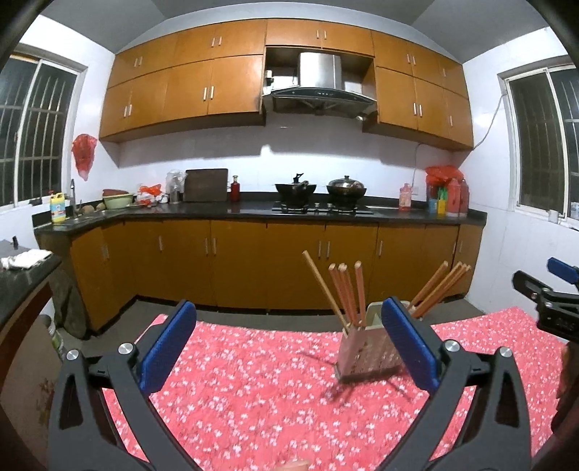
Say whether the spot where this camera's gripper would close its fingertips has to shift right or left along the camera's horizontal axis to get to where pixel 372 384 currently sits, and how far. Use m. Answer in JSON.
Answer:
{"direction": "right", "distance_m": 0.157}

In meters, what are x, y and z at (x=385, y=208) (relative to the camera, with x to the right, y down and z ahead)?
(0.880, -0.247, 1.892)

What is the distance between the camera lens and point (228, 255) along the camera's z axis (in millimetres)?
1476

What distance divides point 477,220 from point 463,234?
249 millimetres

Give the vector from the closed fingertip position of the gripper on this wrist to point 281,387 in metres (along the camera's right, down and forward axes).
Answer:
(-0.012, 0.238, 0.204)

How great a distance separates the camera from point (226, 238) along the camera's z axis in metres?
1.445

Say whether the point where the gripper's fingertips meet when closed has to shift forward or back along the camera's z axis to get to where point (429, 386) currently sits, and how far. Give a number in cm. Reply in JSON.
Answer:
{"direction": "back", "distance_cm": 7.6}

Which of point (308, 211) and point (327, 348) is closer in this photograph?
point (327, 348)

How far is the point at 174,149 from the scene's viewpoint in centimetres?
183.9

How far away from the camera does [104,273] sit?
1.152 m

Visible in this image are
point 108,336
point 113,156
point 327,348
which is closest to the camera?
point 327,348

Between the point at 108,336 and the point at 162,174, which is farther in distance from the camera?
the point at 162,174

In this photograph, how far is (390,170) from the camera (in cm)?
191.9

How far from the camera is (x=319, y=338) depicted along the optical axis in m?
0.478

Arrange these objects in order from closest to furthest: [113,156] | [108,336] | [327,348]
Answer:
[327,348], [108,336], [113,156]

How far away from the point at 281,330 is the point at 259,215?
790mm

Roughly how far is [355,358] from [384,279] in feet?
4.523

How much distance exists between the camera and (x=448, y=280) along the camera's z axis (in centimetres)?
27.6

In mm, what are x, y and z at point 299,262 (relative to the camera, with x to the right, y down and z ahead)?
(72, 185, 1500)

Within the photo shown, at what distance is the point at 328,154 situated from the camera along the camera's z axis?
1.886 m

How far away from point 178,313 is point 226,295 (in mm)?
1568

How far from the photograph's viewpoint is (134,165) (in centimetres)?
184.8

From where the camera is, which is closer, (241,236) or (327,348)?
(327,348)

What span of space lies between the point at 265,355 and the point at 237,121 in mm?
1781

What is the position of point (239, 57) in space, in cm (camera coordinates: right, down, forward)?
(-39.1, -140.7, 131.9)

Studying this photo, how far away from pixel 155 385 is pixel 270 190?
1.942 m

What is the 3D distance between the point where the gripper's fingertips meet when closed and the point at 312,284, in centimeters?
145.6
